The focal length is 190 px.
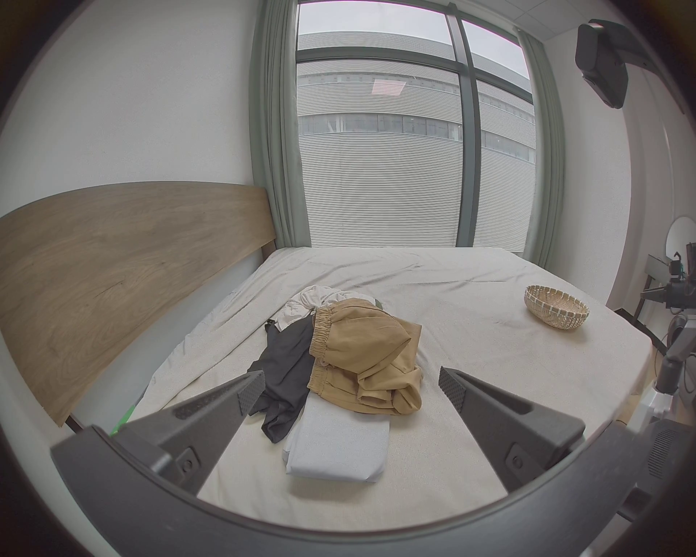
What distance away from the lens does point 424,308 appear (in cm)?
63.0

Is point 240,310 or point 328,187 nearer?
point 240,310

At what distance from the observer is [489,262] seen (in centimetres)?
106.2

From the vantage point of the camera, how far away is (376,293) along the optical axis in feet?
2.418

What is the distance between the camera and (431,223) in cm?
148.6

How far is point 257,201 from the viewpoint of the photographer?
1.100 m

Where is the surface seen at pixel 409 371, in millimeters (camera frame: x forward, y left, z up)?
(344, -126, -187)

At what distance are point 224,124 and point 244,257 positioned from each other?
2.578 ft

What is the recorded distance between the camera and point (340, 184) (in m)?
1.366

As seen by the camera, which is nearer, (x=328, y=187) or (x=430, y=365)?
(x=430, y=365)

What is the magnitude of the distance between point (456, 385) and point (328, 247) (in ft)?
4.449

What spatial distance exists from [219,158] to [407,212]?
1356mm

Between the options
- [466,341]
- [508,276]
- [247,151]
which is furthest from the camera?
[247,151]

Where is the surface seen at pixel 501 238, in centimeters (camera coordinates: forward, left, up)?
(141.1, -143.1, 36.9)

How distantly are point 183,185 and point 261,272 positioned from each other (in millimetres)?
557

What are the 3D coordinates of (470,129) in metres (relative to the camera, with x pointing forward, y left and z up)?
(1.101, -1.009, 1.219)

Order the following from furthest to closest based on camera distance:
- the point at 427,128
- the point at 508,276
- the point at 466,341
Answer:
the point at 427,128, the point at 508,276, the point at 466,341

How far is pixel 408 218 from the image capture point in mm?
1469

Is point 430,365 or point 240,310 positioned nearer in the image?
point 430,365

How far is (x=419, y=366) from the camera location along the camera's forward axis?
40.7 centimetres

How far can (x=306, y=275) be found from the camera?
899 mm

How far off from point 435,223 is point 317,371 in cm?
155.1

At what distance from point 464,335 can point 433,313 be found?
0.437ft
